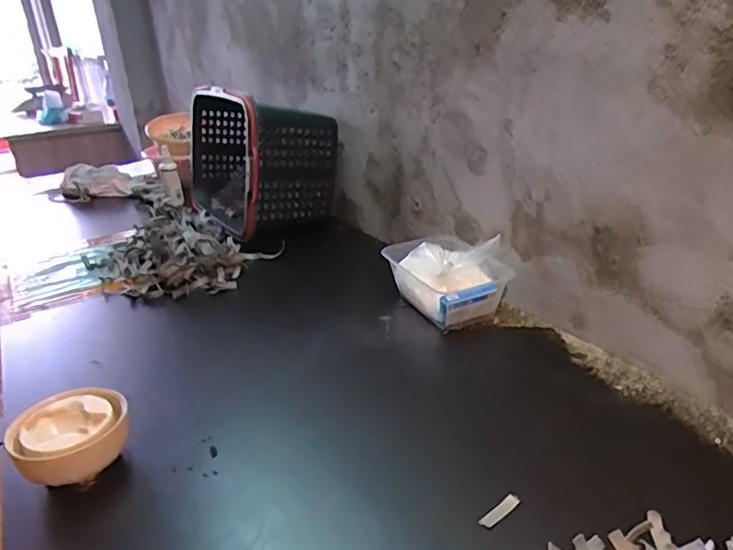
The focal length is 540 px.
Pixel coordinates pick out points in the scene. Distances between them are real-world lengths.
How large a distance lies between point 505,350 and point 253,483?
1.056ft

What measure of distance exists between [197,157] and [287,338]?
800 millimetres

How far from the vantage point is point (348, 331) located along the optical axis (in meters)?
0.686

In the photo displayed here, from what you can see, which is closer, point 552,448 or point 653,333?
point 552,448

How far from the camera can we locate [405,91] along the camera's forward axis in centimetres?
81.9

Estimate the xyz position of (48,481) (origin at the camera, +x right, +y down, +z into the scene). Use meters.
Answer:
(-0.251, 0.163, 0.430)

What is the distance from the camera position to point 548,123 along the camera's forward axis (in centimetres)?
59.3

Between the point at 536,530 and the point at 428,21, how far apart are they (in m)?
0.614

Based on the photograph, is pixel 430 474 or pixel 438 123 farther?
pixel 438 123

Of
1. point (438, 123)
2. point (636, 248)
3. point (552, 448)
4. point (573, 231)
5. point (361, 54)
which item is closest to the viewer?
point (552, 448)

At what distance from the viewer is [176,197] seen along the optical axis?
4.405ft

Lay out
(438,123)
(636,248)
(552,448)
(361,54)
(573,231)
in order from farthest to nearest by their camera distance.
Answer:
(361,54) → (438,123) → (573,231) → (636,248) → (552,448)

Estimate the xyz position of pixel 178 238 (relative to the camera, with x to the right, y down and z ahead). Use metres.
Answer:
(-0.311, -0.060, 0.899)

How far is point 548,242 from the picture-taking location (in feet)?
2.096

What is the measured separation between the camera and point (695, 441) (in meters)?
0.464

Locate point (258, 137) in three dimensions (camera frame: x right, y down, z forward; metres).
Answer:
(-0.189, -0.241, 0.951)

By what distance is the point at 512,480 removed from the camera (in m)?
0.430

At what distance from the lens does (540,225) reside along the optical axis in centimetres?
64.3

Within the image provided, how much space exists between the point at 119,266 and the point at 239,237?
0.691ft

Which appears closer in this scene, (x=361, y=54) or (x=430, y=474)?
(x=430, y=474)

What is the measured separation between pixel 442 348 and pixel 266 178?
20.03 inches

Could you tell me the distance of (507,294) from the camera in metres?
0.716
